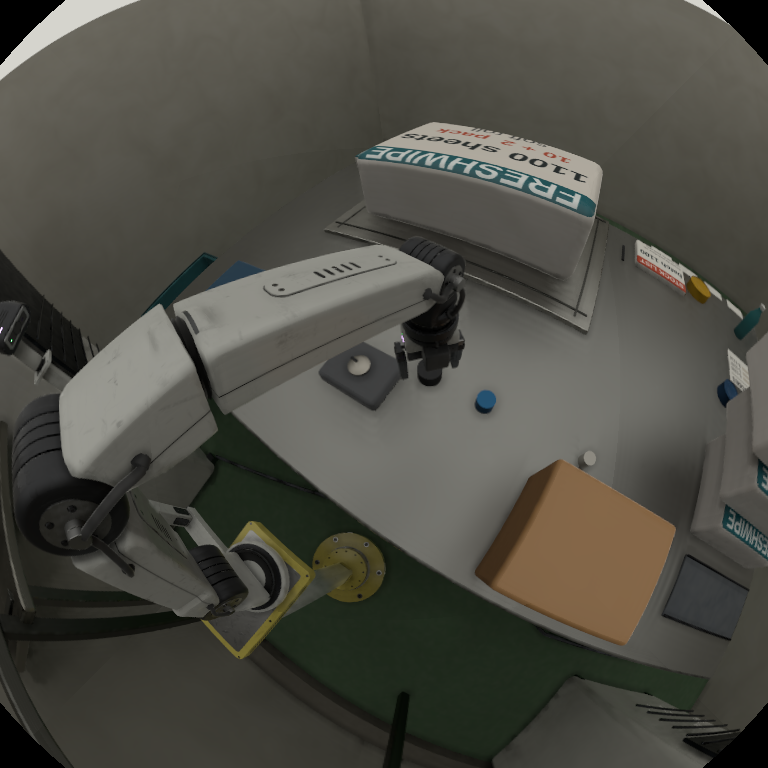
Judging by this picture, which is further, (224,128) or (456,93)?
(456,93)

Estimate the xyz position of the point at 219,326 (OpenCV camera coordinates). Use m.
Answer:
(-0.084, -0.029, 0.135)

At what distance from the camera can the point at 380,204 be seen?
1.034 metres

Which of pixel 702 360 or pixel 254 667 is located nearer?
pixel 702 360

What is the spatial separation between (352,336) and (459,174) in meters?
0.861

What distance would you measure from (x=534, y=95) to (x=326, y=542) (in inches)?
164.01

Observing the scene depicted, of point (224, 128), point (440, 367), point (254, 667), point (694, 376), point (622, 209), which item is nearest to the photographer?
point (440, 367)

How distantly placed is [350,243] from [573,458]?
105.9 cm

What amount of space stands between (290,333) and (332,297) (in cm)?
3.5

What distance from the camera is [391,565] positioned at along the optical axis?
1.278m

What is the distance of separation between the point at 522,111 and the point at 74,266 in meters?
4.348

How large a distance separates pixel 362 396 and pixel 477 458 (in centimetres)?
30.5

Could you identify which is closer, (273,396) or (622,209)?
(273,396)

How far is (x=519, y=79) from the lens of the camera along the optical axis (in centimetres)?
168.9

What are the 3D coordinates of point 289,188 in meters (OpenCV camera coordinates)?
(-1.010, -2.090, 2.636)

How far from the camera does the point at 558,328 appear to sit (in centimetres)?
79.6

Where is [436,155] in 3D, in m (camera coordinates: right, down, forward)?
(0.176, -0.767, 0.796)

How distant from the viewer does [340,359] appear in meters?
0.752

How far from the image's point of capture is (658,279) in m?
0.843

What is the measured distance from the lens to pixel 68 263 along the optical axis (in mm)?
1199

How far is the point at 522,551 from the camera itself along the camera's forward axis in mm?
400

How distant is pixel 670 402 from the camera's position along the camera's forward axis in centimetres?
62.7

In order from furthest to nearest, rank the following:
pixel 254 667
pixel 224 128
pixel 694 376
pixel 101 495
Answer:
pixel 224 128 > pixel 254 667 > pixel 694 376 > pixel 101 495
